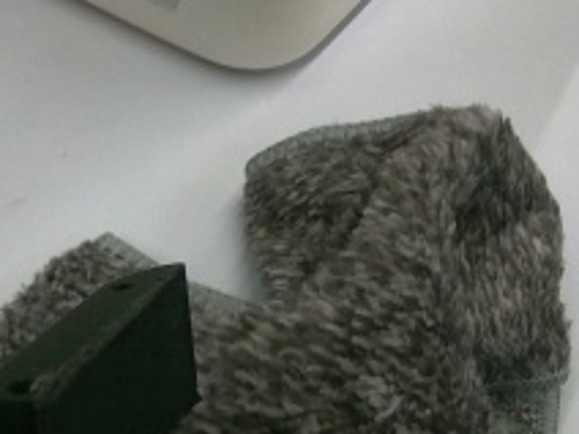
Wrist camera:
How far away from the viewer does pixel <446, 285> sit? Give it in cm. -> Somewhere near 11 cm.
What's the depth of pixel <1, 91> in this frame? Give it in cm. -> Estimated at 23 cm.
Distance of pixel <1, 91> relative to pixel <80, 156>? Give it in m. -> approx 0.04 m
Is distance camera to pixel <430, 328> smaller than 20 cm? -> yep
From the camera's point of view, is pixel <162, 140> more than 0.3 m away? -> nope
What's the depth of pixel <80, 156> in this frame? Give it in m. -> 0.22 m or so.
